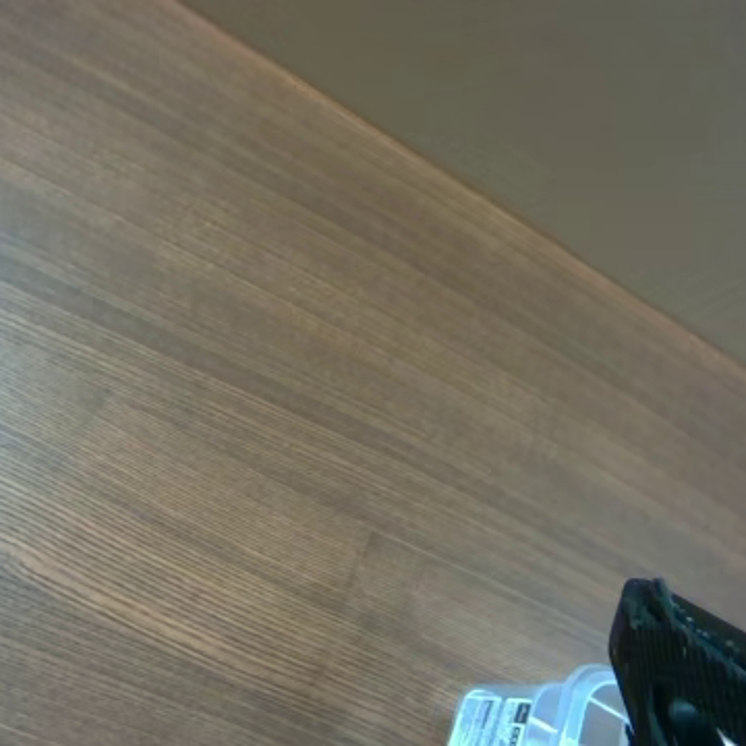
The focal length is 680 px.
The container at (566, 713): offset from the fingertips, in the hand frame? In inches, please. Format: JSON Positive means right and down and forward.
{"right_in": 4.5, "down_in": 6.9, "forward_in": 4.6}
